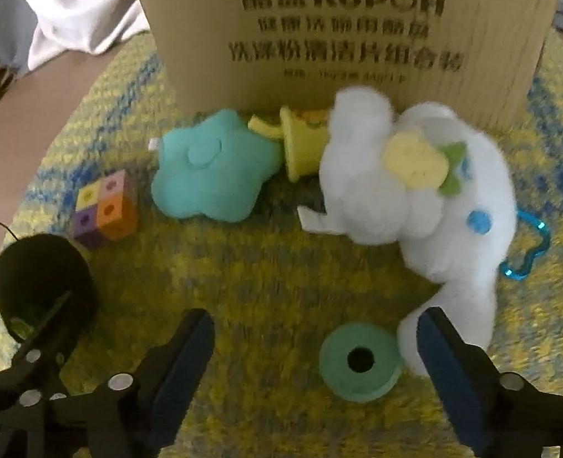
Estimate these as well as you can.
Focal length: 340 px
**How far is it from the white plush near x=414, y=196 over to the blue star clip near x=531, y=254?
(a) 40 centimetres
(b) 9 centimetres
(c) 19 centimetres
(d) 5 centimetres**
b

**How far is it from point x=120, y=58 over to point x=545, y=157?
(a) 43 centimetres
(b) 26 centimetres**
a

**How far is it from point x=407, y=96 over to point x=59, y=34?
(a) 23 centimetres
(b) 47 centimetres
(c) 12 centimetres
(d) 95 centimetres**
b

**How far is it from point x=169, y=232 over to point x=243, y=369?
(a) 9 centimetres
(b) 18 centimetres**
a

**Need to know the nearer one: point x=545, y=157 or the blue star clip near x=531, y=254.
(a) the blue star clip near x=531, y=254
(b) point x=545, y=157**
a

**Estimate depth: the white plush near x=414, y=196.
(a) 24 centimetres
(b) 48 centimetres
(c) 12 centimetres**
c

**So how much further back is point x=59, y=34 than point x=407, y=96, then?
(a) 17 centimetres
(b) 9 centimetres**
a

